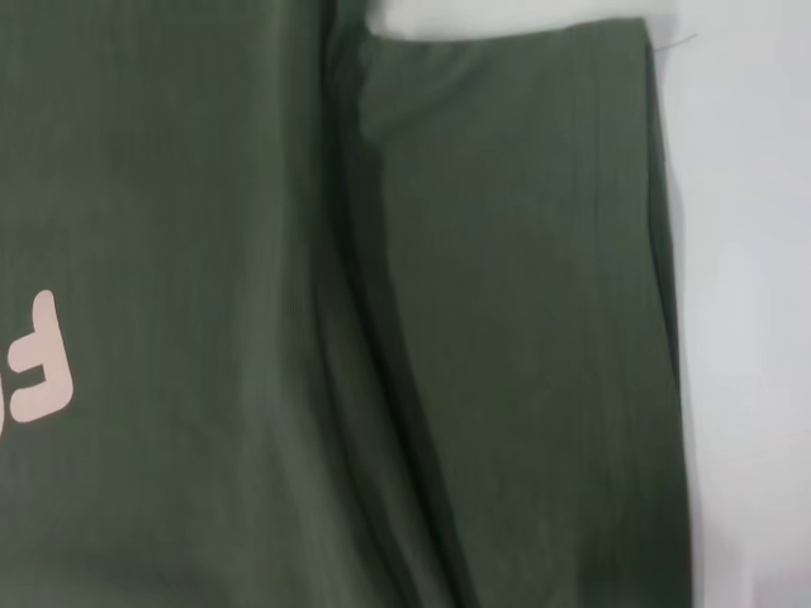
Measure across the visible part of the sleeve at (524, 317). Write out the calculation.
Physical span: about 8.8 cm
Endpoints: (372, 331), (674, 304)
Span in the image = sqrt((674 - 372)^2 + (331 - 304)^2) = 303 px
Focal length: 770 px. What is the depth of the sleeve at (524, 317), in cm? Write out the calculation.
Distance = focal length * physical span / span in the image = 770 * 8.8 / 303 = 22.4 cm
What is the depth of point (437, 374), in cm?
22.6
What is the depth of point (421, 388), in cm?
22.8
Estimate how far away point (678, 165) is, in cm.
20.2
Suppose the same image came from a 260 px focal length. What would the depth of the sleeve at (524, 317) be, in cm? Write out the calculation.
Distance = focal length * physical span / span in the image = 260 * 8.8 / 303 = 7.6 cm
